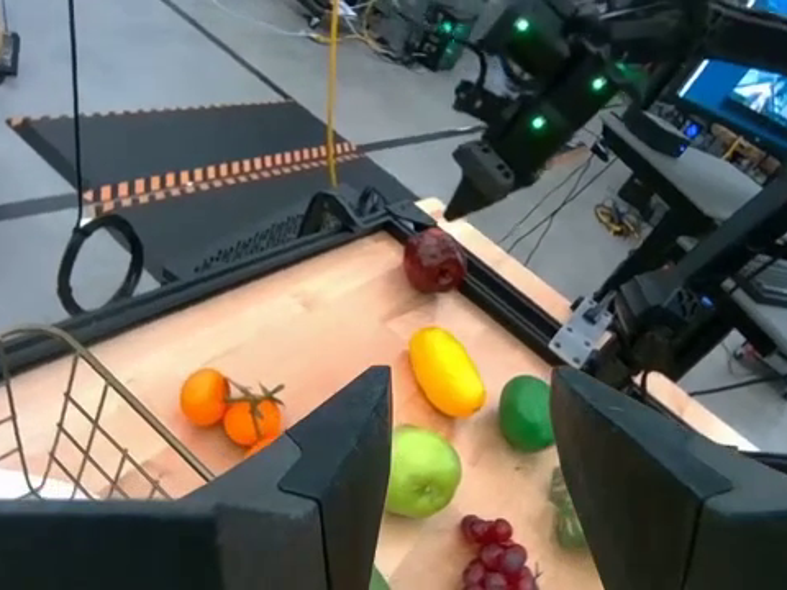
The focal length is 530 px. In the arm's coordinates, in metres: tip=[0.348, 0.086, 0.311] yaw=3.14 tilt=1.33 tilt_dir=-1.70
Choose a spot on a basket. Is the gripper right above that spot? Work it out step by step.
Basket: at (51, 436)
Going straight down, the gripper lands: below the image
Offset right in the image ~ -0.145 m
Offset up in the image ~ 0.166 m
Image right, in the arm's axes = (cos(yaw), sin(yaw)) = (cos(3.14), sin(3.14)) = (-1.000, 0.002)
Image up, in the arm's axes = (-sin(yaw), cos(yaw)) = (-0.002, -1.000)
Move = offset right * image right + offset up * image up = -0.145 * (-1.000, 0.002) + 0.166 * (-0.002, -1.000) = (0.145, -0.166) m
Target = tip + move = (0.348, 0.086) + (0.145, -0.166) = (0.493, -0.080) m
Length of the move = sqrt(0.145**2 + (-0.166)**2) = 0.220 m
Lined up (within 0.02 m)? 0.220 >= 0.02, so no
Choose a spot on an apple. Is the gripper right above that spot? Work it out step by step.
Apple: at (423, 461)
Going straight down, the gripper lands: below the image
Offset right in the image ~ 0.112 m
Offset up in the image ~ 0.187 m
Image right, in the arm's axes = (cos(yaw), sin(yaw)) = (cos(3.14), sin(3.14)) = (-1.000, 0.002)
Image up, in the arm's axes = (-sin(yaw), cos(yaw)) = (-0.002, -1.000)
Move = offset right * image right + offset up * image up = 0.112 * (-1.000, 0.002) + 0.187 * (-0.002, -1.000) = (-0.112, -0.187) m
Target = tip + move = (0.348, 0.086) + (-0.112, -0.187) = (0.236, -0.101) m
Length of the move = sqrt((-0.112)**2 + (-0.187)**2) = 0.218 m
Lined up (within 0.02 m)? 0.218 >= 0.02, so no
